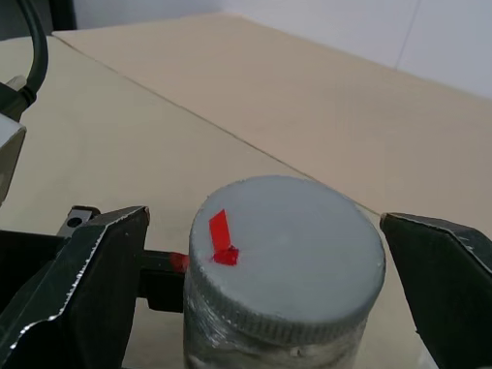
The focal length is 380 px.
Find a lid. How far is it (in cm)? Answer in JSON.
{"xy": [303, 280], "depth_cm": 8.6}
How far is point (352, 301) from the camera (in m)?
0.083
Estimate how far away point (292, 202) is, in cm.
10.1
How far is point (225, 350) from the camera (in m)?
0.089
